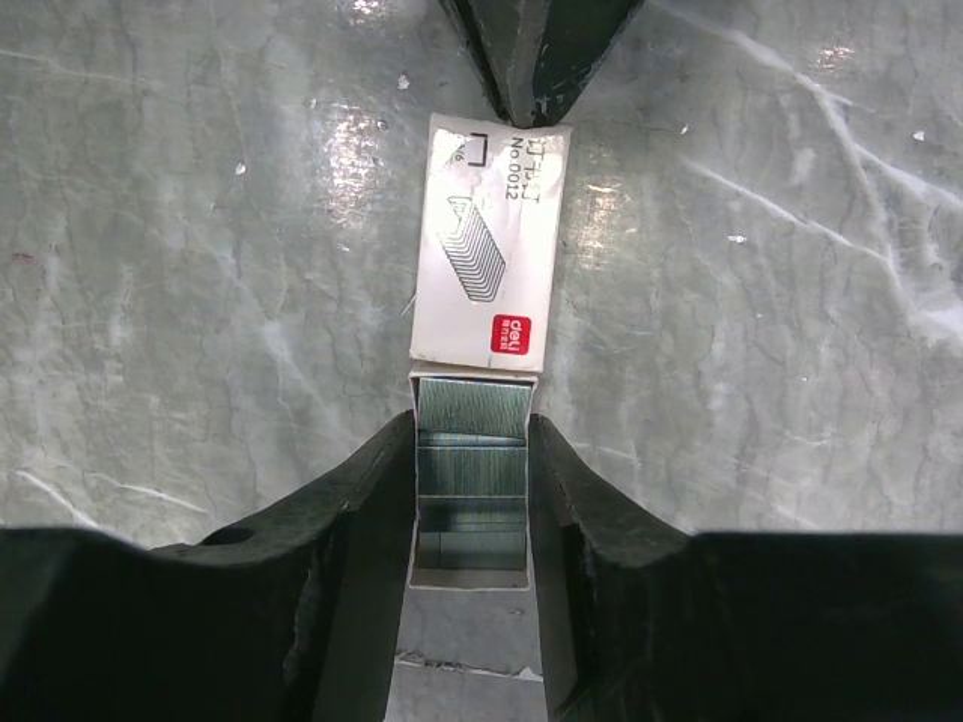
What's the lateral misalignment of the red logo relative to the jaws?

0.4 in right.

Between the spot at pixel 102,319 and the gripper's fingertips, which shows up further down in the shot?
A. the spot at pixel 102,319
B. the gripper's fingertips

B. the gripper's fingertips

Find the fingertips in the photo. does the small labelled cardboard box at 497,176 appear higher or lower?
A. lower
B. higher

B. higher

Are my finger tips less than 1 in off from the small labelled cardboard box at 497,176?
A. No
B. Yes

A. No

